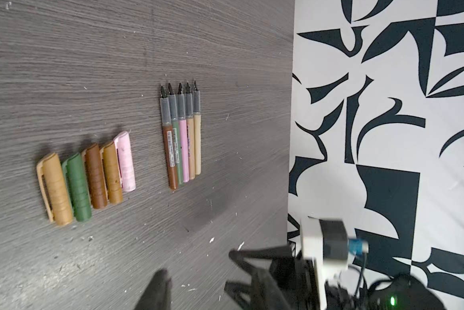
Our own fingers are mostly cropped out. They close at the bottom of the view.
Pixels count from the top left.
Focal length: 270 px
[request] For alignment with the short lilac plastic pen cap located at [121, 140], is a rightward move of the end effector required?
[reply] No.
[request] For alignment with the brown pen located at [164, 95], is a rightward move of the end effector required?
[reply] No.
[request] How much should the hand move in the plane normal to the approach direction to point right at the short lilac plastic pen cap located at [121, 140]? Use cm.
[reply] left by 8.5 / down by 3.8
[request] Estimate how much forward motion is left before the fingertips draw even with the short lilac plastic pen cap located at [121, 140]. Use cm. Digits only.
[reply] 17.7
